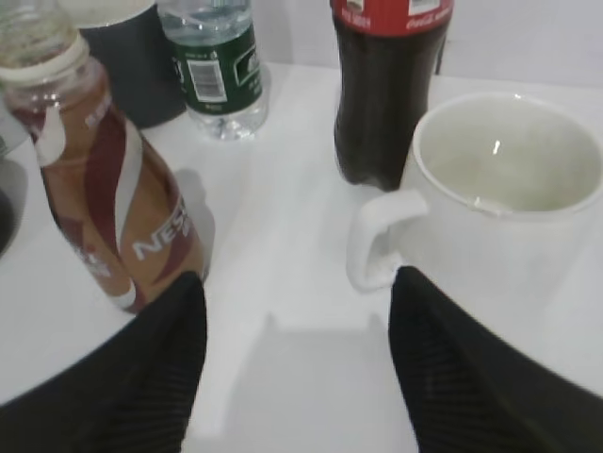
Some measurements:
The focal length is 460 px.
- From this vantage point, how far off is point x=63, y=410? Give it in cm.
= 6.4
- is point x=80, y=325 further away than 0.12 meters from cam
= Yes.
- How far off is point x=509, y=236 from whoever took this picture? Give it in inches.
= 7.0
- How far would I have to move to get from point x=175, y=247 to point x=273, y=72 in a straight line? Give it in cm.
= 22.8
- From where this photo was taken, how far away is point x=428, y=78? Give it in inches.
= 9.9
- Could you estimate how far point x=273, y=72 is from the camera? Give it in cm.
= 40.0
